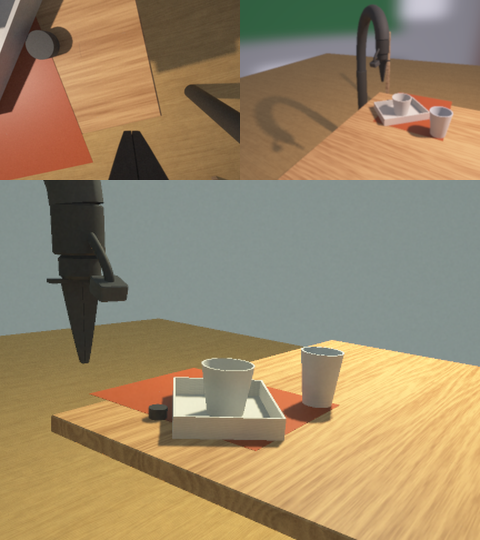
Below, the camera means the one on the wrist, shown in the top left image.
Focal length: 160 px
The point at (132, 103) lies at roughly 20.9 centimeters from the camera.
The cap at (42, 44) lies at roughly 17.4 centimeters from the camera.
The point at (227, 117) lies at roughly 63.0 centimeters from the camera.
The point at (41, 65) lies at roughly 19.8 centimeters from the camera.
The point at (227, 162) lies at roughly 120.8 centimeters from the camera.
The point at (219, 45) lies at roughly 97.7 centimeters from the camera.
